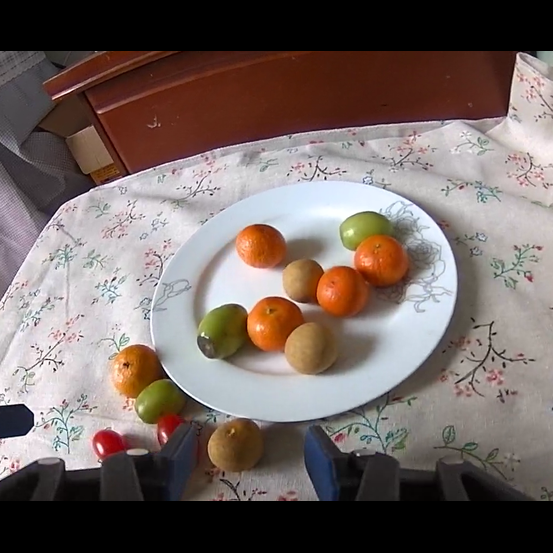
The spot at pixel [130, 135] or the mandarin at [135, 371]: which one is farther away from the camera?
The spot at pixel [130, 135].
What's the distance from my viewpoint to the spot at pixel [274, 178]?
0.367 metres.
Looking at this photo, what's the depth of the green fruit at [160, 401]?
0.216 metres.
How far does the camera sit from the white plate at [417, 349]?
0.205 metres.
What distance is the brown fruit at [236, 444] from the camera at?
0.183 metres.
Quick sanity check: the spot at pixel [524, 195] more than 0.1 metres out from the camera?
Yes.
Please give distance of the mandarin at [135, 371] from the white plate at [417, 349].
0.165 metres.
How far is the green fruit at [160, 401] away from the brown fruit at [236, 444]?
0.059 metres.
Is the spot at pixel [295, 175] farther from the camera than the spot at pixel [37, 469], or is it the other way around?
The spot at pixel [295, 175].
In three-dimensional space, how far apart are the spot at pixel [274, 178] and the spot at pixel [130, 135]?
0.174 metres.
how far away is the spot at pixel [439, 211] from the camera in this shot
0.290 metres.
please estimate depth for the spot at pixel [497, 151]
0.320 metres.
